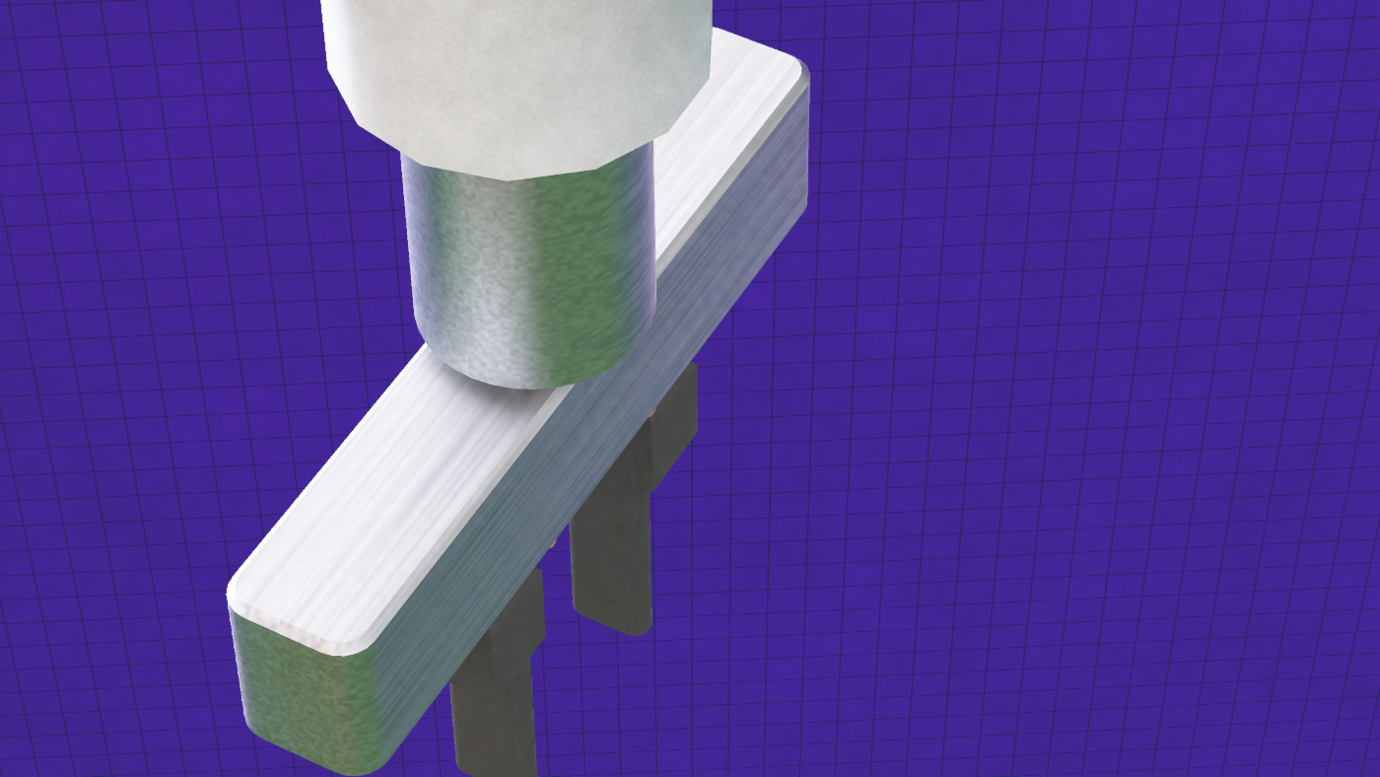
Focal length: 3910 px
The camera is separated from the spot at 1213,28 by 93.6 centimeters.
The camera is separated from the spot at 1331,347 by 102.6 centimeters.
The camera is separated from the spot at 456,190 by 60.1 centimeters.
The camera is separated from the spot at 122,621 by 108.5 centimeters.
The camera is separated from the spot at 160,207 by 96.2 centimeters.
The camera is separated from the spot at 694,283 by 67.0 centimeters.
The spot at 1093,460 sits 105.6 centimeters from the camera.
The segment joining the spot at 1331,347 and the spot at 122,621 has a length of 33.9 centimeters.
